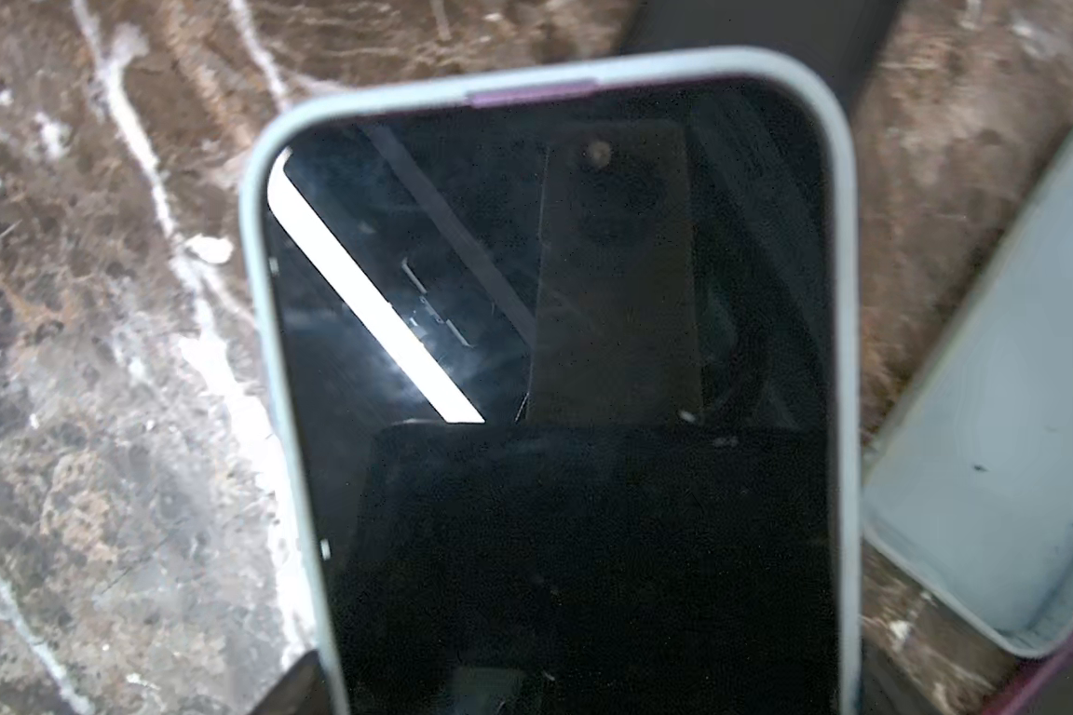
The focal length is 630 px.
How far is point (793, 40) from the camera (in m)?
0.189
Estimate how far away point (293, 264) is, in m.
0.078
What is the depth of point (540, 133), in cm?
7.4
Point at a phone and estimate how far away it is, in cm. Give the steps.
Pixel: (554, 257)
Opposite edges: (291, 473), (858, 465)
Apparent size = sqrt((858 - 291)^2 + (473 - 465)^2) = 567 px
Real size: about 7.3 cm
Depth = focal length * real size / apparent size = 630 * 7.3 / 567 = 8.1 cm
